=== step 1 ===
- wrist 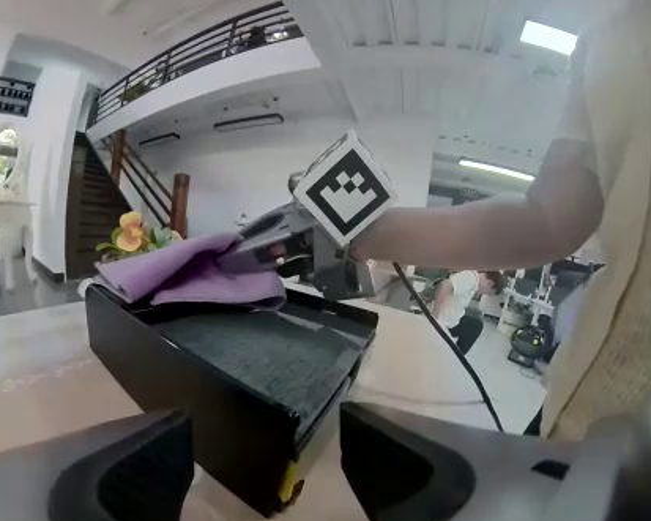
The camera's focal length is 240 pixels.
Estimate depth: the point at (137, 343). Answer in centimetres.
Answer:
11.8 centimeters
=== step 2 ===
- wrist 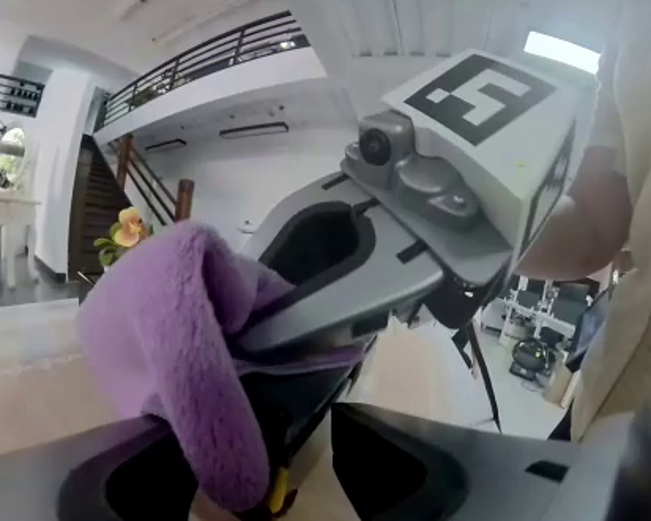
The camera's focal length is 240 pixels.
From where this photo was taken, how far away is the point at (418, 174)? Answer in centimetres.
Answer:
12.6 centimeters
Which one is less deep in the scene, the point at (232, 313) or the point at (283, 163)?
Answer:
the point at (232, 313)
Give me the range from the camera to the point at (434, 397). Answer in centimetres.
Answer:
25.4 centimeters
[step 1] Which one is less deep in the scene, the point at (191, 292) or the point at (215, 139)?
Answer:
the point at (191, 292)
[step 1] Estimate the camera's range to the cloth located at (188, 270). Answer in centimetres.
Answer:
22.1 centimeters
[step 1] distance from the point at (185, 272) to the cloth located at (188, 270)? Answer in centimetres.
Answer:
0.4 centimeters
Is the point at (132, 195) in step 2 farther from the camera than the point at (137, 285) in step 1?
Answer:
yes
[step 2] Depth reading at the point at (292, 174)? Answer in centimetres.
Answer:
341.0 centimeters
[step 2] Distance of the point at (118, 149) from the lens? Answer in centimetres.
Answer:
317.0 centimeters
